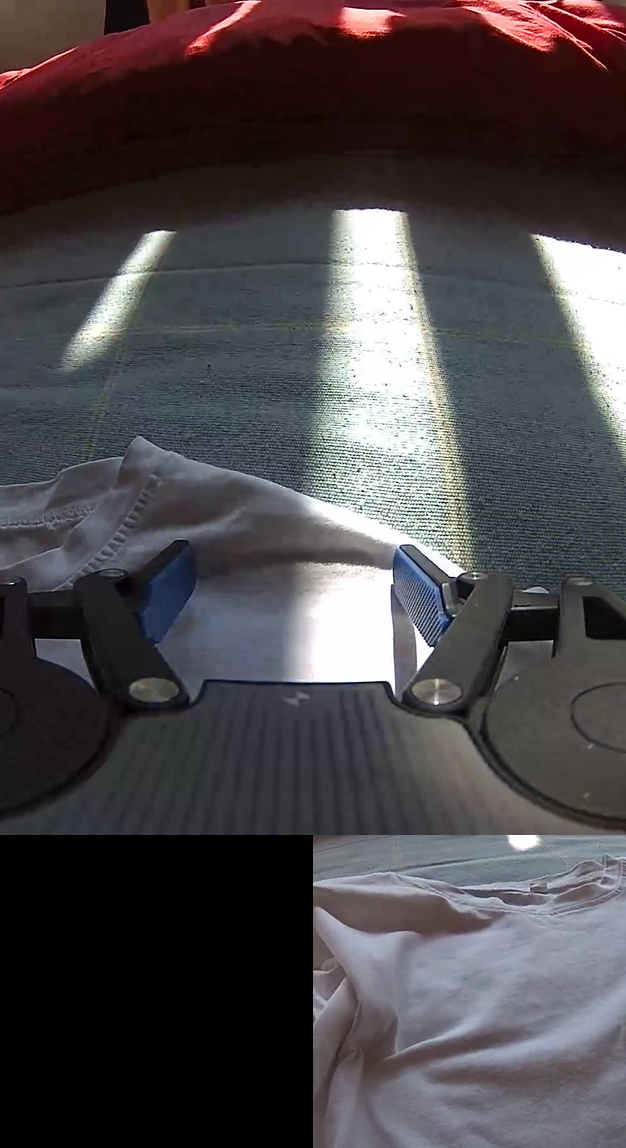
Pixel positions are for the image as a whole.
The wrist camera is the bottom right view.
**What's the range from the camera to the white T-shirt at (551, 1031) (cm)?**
approx. 22.5 cm

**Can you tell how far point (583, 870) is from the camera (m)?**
approx. 0.377 m

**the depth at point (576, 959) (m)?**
approx. 0.274 m

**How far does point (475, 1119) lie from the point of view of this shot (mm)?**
approx. 188 mm

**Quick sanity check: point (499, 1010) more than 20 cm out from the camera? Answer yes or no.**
yes

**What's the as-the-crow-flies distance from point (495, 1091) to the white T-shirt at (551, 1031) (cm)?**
approx. 4.9 cm

